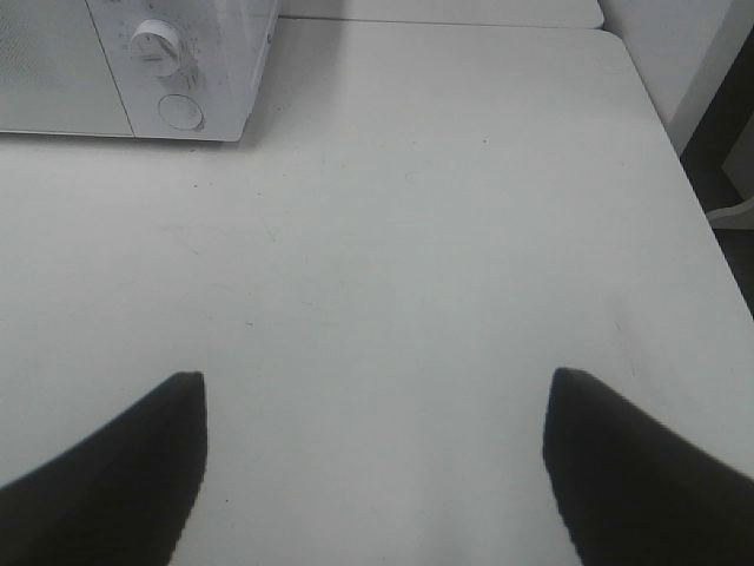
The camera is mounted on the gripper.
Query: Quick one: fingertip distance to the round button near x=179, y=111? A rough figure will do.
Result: Around 17 in to the round button near x=179, y=111.
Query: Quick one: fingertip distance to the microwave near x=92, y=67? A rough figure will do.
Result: Around 18 in to the microwave near x=92, y=67.
